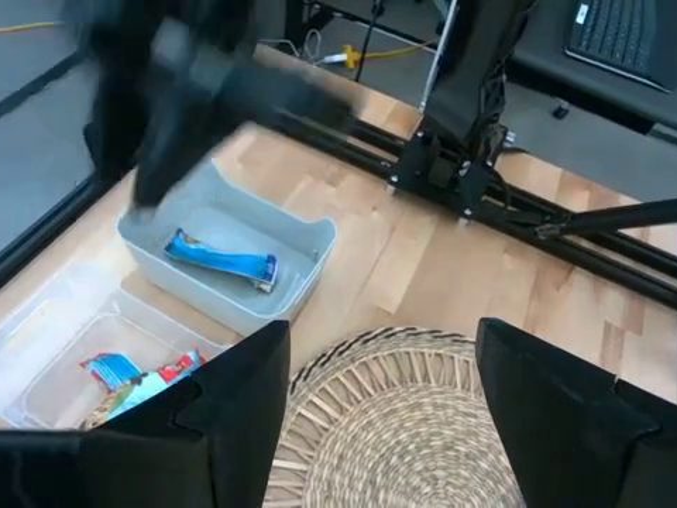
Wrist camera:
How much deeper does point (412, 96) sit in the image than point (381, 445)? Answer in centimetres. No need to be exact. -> Around 174 cm, I think.
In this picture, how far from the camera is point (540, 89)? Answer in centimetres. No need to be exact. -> 81 cm, roughly.
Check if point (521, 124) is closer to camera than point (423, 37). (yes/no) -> yes
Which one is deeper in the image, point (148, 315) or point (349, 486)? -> Point (148, 315) is further away.
